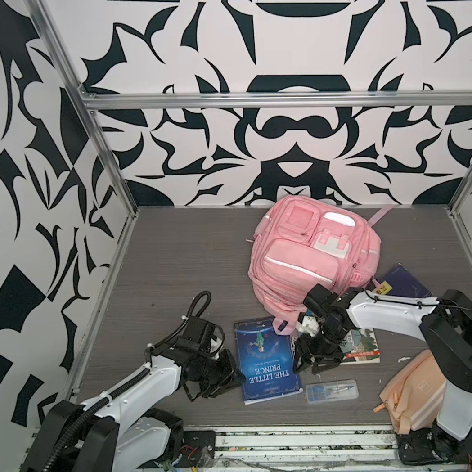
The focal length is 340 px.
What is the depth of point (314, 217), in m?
1.135
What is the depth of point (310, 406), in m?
0.813
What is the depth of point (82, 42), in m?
0.864
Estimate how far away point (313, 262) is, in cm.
102.1
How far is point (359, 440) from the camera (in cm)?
76.6
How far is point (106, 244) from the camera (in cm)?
115.8
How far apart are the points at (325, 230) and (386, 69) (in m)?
0.484
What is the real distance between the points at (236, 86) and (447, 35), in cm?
55.4
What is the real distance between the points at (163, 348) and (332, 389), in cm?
42.3
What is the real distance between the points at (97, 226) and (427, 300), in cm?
98.7
